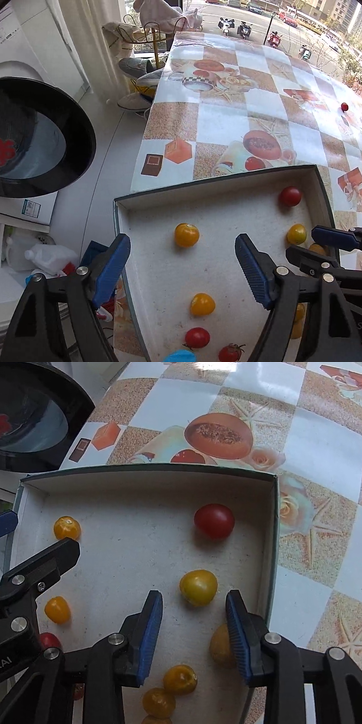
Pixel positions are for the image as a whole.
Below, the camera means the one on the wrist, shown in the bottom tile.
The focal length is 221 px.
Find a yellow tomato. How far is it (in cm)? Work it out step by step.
Pixel: (198, 587)
Opposite edges: (186, 600), (212, 573)
Span in pixels = sqrt((212 - 186)**2 + (600 - 573)**2) = 37 px
True span ~ 2.2 cm
Distance from the camera = focal length * true span / span in pixels = 221 * 2.2 / 37 = 13.1 cm
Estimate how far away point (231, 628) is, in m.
0.10
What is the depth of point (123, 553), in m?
0.15
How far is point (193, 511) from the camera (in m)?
0.15
